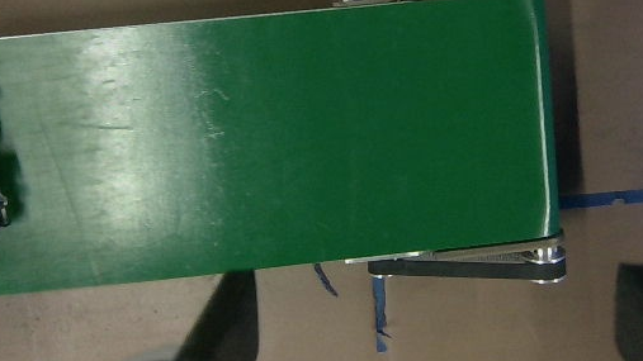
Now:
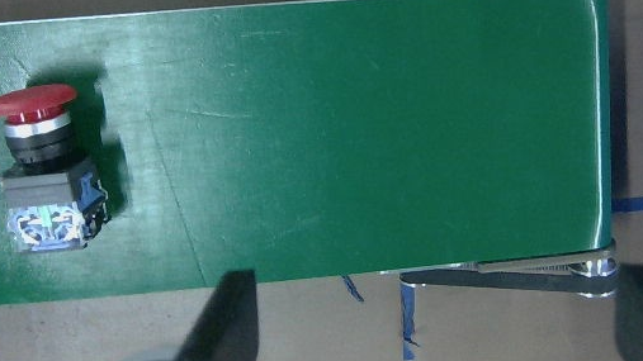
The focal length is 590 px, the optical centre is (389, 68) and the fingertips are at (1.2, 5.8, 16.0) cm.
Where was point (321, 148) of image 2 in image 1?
[288, 146]
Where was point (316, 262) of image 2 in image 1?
[285, 252]
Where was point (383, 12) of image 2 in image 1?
[342, 22]
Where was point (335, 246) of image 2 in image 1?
[303, 236]
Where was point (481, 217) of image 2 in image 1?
[438, 208]
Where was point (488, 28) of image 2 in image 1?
[437, 35]
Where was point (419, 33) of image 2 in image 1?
[374, 41]
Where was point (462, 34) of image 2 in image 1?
[413, 41]
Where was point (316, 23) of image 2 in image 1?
[281, 33]
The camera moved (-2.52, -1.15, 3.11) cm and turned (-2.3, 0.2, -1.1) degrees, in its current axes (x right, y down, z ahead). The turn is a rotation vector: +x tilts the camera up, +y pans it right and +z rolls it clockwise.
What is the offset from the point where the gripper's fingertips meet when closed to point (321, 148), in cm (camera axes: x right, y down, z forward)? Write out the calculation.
Same point in image 1: (288, 146)
Lens distortion: small
With the camera's turn undone = (288, 146) rotated by (2.3, -0.2, 1.1) degrees = (285, 120)
Disparity in x = 285 − 321 = -36 px
Pixels from centre = 285 − 389 = -104 px
Depth = (focal length × move right − pixels from centre × move ahead) ÷ disparity = (590 × (-2.52) − (-104) × 3.11) ÷ (-36) = (-1486.8 − (-323.44)) ÷ (-36) = -1163.36 ÷ (-36) = 32.3 cm
Right of the camera = (x − centre x) × depth ÷ focal length = (321 − 389) × 32.3 ÷ 590 = -3.7 cm
Down from the camera = (y − centre y) × depth ÷ focal length = (148 − 68) × 32.3 ÷ 590 = 4.4 cm
From the fingertips = (right, down, depth) − fingertips = (-3.7, 4.4, 32.3) − (1.2, 5.8, 16.0) = (-4.9, -1.4, 16.3) cm
Between the fingers? no
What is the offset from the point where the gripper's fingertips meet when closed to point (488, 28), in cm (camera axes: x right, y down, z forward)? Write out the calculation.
Same point in image 1: (437, 35)
Lens distortion: small
With the camera's turn undone = (437, 35) rotated by (2.3, -0.2, 1.1) degrees = (436, 12)
Disparity in x = 436 − 488 = -52 px
Pixels from centre = 436 − 389 = 47 px
Depth = (focal length × move right − pixels from centre × move ahead) ÷ disparity = (590 × (-2.52) − 47 × 3.11) ÷ (-52) = (-1486.8 − 146.17) ÷ (-52) = -1632.97 ÷ (-52) = 31.4 cm
Right of the camera = (x − centre x) × depth ÷ focal length = (488 − 389) × 31.4 ÷ 590 = 5.3 cm
Down from the camera = (y − centre y) × depth ÷ focal length = (28 − 68) × 31.4 ÷ 590 = -2.1 cm
From the fingertips = (right, down, depth) − fingertips = (5.3, -2.1, 31.4) − (1.2, 5.8, 16.0) = (4.1, -7.9, 15.4) cm
Between the fingers? no
